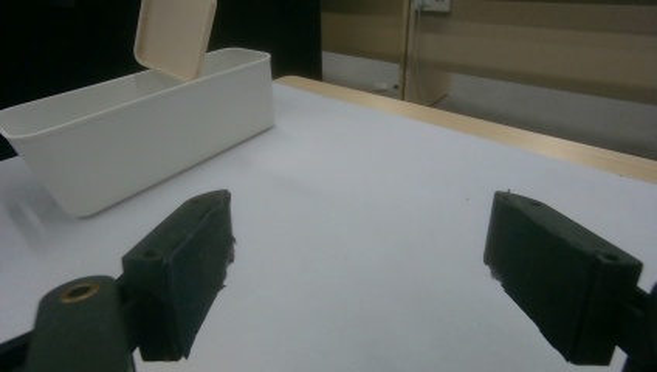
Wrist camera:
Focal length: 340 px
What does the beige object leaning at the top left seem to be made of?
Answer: It seems to be made of plastic.
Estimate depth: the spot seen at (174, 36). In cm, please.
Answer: 37.0 cm
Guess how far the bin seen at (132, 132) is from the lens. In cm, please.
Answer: 31.9 cm
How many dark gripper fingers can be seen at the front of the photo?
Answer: There are two dark gripper fingers.
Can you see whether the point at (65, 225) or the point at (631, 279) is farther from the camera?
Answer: The point at (65, 225)
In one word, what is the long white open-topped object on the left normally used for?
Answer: Storage
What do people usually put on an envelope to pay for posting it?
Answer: A postage stamp
